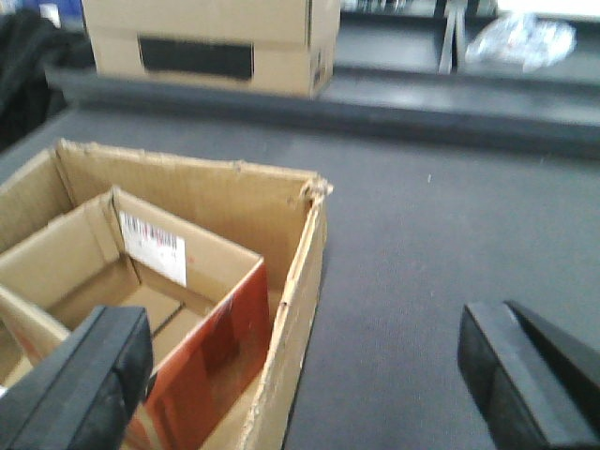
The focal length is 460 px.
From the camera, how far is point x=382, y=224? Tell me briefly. Close to 70.8 cm.
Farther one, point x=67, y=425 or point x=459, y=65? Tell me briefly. Point x=459, y=65.
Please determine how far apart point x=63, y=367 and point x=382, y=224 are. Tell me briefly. Estimated: 64.5 cm.
